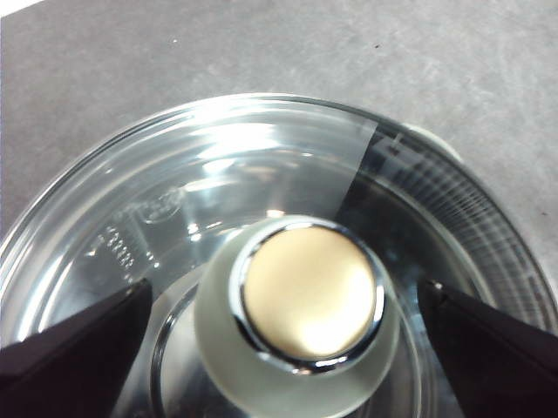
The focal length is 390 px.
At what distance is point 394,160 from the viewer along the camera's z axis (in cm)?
22.5

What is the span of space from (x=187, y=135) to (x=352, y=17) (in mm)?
374

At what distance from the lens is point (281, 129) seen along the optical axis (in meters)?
0.225

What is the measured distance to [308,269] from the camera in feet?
0.404

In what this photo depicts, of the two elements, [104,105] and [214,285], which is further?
[104,105]

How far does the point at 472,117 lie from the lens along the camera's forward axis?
1.428 feet

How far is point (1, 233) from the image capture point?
1.048ft

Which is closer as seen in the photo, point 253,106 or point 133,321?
point 133,321

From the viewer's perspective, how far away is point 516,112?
44.6cm

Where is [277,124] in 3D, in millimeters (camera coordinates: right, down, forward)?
(-4, -49, 225)

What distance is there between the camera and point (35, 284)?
0.552ft

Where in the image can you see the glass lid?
(218, 166)

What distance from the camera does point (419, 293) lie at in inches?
5.26

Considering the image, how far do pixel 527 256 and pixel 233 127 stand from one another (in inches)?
6.44

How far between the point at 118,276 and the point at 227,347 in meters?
0.094

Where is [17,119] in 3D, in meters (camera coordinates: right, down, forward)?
(-0.251, -0.085, 0.373)

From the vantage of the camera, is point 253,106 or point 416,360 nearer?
point 253,106

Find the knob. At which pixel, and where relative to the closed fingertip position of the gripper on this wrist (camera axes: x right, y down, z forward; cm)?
(306,306), offset (0.6, 0.2, -1.5)

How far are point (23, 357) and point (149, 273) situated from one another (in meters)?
0.134
